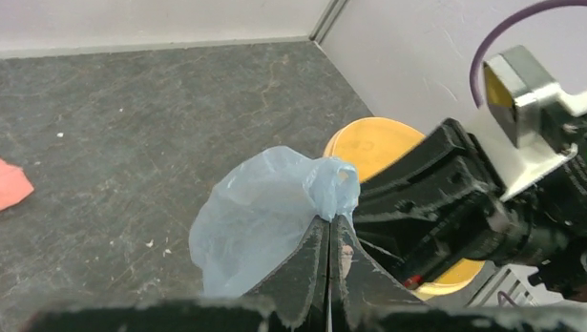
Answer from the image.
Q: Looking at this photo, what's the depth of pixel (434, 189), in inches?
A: 8.9 in
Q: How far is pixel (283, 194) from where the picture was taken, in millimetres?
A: 156 mm
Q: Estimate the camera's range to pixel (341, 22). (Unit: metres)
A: 1.031 m
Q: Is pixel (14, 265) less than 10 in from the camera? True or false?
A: false
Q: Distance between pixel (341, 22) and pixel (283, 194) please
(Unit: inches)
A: 37.8 in
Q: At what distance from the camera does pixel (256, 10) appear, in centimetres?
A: 88.9 cm
